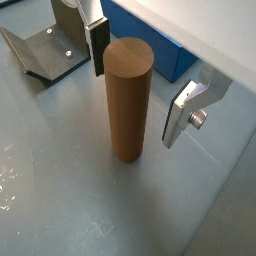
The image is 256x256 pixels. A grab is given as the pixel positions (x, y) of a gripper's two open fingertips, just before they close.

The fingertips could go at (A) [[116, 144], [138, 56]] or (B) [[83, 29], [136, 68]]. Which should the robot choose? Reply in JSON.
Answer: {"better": "A", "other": "finger_hits_object"}

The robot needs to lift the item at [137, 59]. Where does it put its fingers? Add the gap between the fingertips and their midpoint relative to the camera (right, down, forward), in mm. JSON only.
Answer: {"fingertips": [[96, 92], [161, 92]], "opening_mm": 61, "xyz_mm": [3, -25, 147]}

